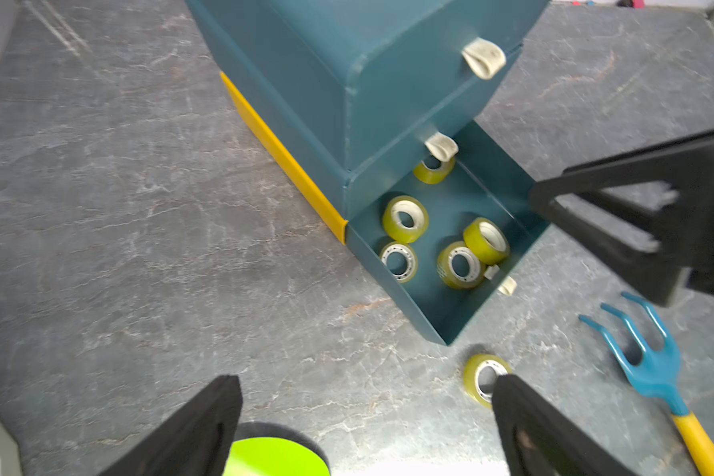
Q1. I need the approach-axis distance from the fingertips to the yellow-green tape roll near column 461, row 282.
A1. 0.175 m

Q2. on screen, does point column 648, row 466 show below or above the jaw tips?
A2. below

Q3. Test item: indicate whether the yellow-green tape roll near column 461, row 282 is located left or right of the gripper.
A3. right

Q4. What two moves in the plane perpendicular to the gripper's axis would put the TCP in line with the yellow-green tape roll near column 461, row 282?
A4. right 0.106 m / down 0.084 m

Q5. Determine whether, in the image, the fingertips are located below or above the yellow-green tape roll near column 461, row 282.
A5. below

